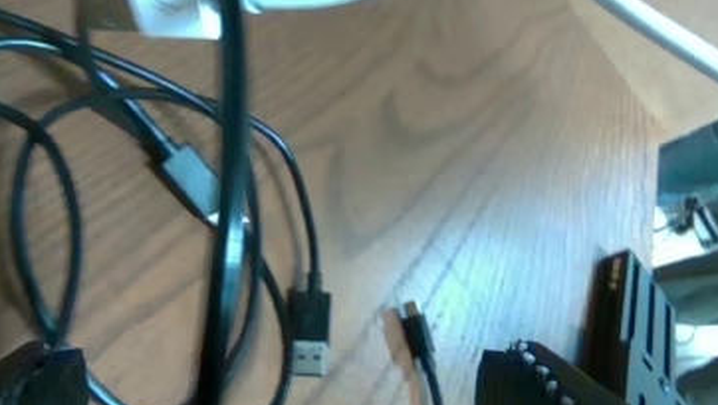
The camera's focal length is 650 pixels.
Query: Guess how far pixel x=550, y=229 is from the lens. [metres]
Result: 0.466 metres
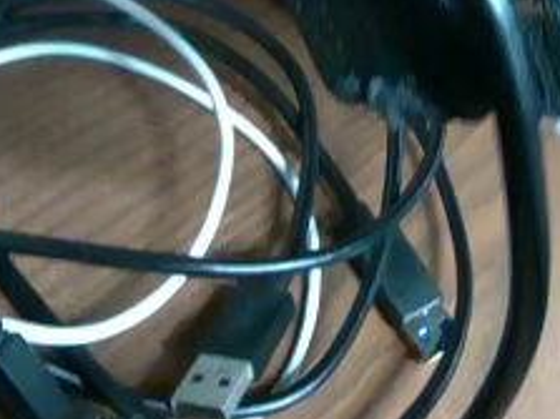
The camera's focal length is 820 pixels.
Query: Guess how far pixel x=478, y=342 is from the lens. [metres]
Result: 0.221 metres
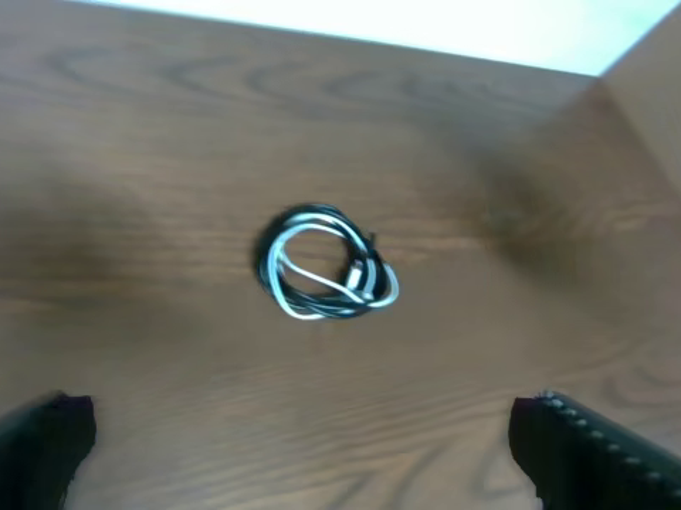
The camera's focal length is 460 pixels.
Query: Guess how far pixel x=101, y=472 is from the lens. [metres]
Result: 0.290 metres
